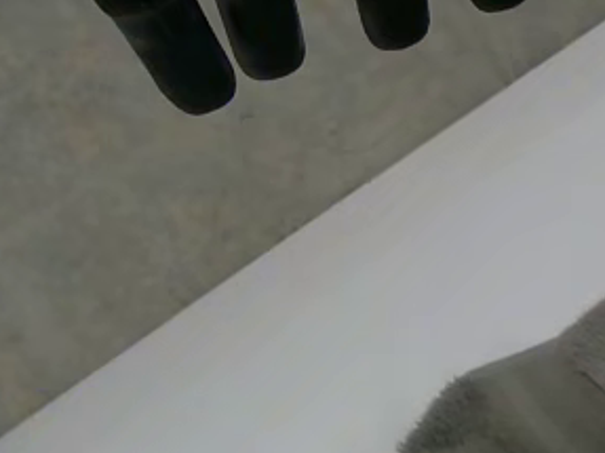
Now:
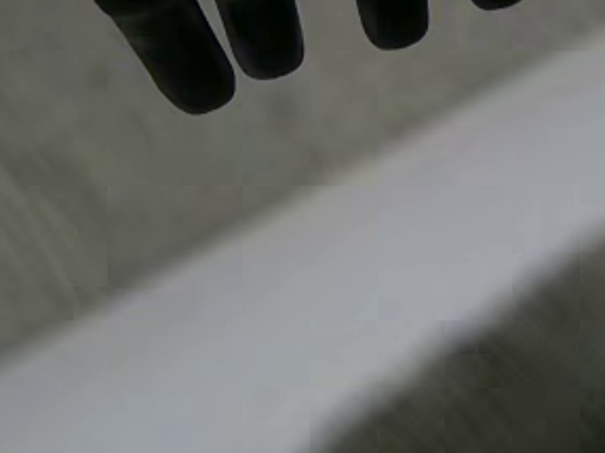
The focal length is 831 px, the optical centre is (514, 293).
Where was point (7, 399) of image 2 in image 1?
[478, 139]
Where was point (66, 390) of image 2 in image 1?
[530, 127]
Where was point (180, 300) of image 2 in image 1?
[602, 56]
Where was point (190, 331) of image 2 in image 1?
out of view
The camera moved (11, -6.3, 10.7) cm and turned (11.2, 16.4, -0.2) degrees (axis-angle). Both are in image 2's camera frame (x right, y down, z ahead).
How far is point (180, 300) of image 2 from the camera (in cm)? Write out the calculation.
In image 1: (602, 56)
Lens distortion: small
Corrected for the turn = (602, 56) rotated by (-11.2, -16.4, 0.2) degrees = (363, 224)
Parallax in x = 363 − 180 = 183 px
Pixels from centre = 363 − 514 = -151 px
Depth = (focal length × move right − pixels from centre × move ahead) / parallax = (831 × 11 − (-151) × 10.7) / 183 = (9141 − (-1615.7)) / 183 = 10756.7 / 183 = 58.8 cm
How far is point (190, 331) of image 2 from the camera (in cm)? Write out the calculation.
In image 1: out of view, so can't triangulate
Estimated depth ≈ 52.6 cm
